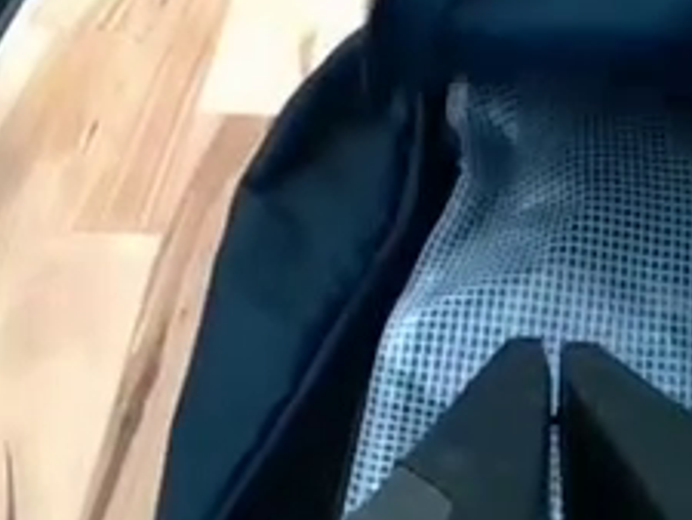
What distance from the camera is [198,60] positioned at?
45.1 cm

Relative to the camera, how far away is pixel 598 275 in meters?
0.250

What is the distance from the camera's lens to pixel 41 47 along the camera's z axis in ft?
1.511

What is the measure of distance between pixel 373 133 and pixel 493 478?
269mm

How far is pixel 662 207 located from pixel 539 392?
192mm

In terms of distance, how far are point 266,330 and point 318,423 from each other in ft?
0.115

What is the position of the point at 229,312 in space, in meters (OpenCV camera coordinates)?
(-0.030, 0.014, 0.273)

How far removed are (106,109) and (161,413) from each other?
0.529 feet

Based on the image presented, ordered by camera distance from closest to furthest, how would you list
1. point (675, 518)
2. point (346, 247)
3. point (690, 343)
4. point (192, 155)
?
point (675, 518), point (690, 343), point (346, 247), point (192, 155)

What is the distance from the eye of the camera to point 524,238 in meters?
0.261

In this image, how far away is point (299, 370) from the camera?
24.1 cm

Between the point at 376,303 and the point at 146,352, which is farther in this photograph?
the point at 146,352

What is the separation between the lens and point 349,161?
1.075ft

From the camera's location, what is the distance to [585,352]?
0.099 m

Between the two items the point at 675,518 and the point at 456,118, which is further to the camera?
the point at 456,118

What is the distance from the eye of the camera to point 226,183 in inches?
15.43

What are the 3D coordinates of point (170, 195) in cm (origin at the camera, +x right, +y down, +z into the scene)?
(-6.5, -2.5, 38.7)

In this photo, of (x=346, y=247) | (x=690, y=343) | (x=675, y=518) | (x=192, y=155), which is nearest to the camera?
(x=675, y=518)

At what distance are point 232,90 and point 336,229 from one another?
157 millimetres

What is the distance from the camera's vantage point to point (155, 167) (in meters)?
0.399

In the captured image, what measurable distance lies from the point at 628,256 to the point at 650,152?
4.2 cm

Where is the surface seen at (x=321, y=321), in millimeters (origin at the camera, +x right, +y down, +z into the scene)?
(-5, 15, 257)

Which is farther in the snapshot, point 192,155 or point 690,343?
point 192,155
